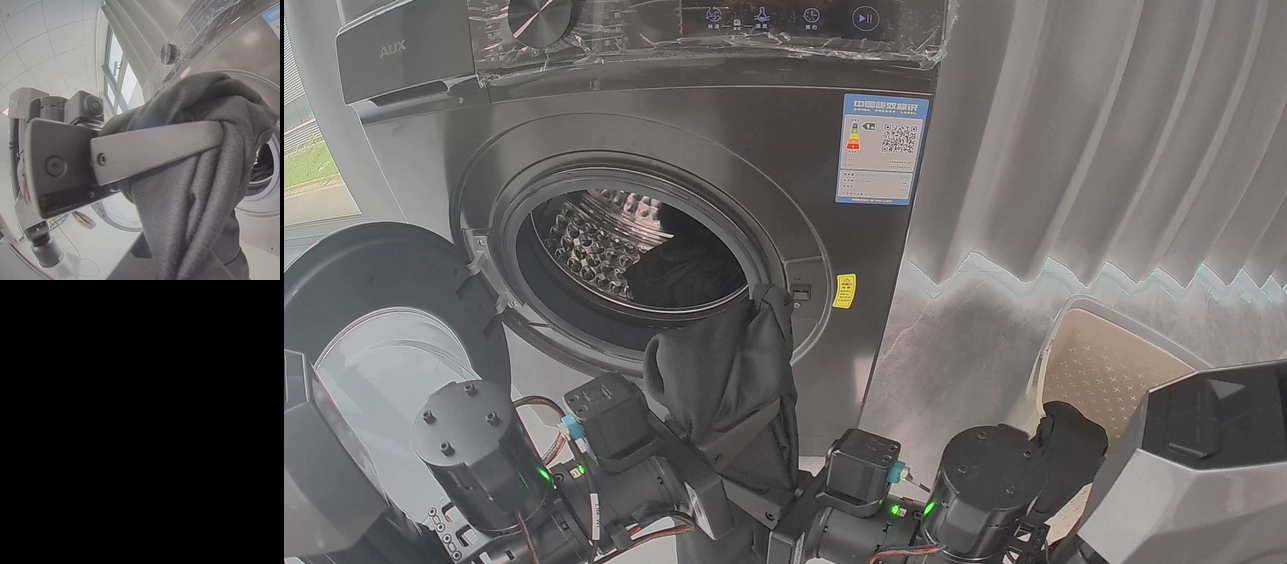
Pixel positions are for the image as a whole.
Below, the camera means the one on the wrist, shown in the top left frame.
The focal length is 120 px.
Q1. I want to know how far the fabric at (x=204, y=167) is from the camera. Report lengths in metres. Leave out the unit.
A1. 0.043

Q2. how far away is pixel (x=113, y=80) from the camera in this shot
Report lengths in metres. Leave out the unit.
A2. 2.809

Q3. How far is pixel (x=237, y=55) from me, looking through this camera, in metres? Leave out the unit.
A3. 0.133

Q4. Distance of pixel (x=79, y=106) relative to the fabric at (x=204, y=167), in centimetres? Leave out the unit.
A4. 10.5

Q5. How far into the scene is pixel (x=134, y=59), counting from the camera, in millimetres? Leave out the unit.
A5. 1143

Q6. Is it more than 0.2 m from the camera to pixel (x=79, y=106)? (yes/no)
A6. No

